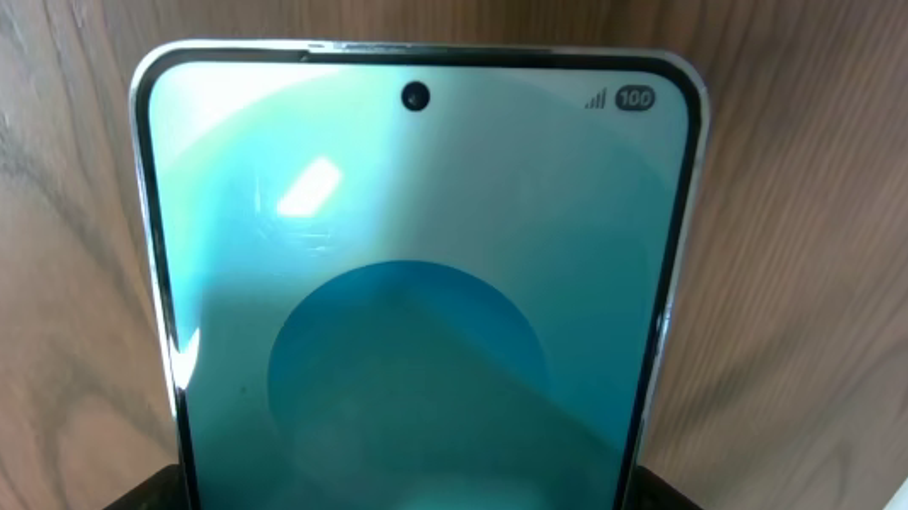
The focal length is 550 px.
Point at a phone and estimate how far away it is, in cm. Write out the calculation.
Pixel: (417, 201)
Endpoints: (160, 326), (665, 326)
Apparent size = 665 − 160 = 505 px
True size ≈ 7.2 cm
Depth = focal length × true size / apparent size = 550 × 7.2 / 505 = 7.8 cm
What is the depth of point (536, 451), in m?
0.09
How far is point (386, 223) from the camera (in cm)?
7.3
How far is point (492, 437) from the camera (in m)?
0.09
